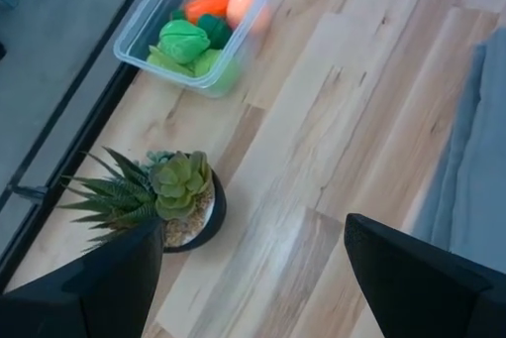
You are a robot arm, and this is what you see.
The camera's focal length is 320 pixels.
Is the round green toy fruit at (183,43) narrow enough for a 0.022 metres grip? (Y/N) N
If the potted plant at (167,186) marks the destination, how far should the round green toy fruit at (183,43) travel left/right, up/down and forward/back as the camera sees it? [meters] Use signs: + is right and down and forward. [-0.007, 0.163, -0.065]
